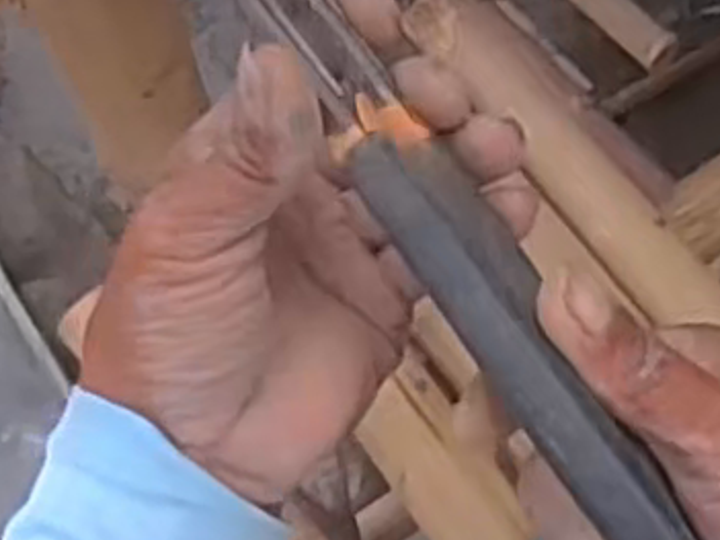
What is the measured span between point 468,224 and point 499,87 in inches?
23.86

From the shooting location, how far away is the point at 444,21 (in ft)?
3.190

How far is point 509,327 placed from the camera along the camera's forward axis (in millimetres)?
307

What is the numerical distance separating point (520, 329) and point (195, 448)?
9.6cm

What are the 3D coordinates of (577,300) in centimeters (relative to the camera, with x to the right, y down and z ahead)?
(4.8, 0.7, 30.1)

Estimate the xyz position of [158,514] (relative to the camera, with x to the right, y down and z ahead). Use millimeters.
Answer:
(-51, 62, 351)

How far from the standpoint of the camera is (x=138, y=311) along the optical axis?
13.47 inches

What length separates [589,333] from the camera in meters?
0.302

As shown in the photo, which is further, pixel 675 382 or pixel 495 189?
pixel 495 189

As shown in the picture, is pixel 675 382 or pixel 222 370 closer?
pixel 675 382

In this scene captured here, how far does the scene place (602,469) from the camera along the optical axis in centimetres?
29.8

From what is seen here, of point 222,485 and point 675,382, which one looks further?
point 222,485

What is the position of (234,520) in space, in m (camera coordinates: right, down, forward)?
(-0.032, 0.065, 0.357)

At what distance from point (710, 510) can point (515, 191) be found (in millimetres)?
93

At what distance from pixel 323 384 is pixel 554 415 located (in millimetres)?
84

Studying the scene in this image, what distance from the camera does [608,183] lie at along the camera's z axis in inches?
35.30

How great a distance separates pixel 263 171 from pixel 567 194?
597mm

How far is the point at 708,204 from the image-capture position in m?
0.962

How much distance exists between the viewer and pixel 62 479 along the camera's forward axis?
0.360 m

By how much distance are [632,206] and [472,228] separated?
58.2cm

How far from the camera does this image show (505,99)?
0.926 meters
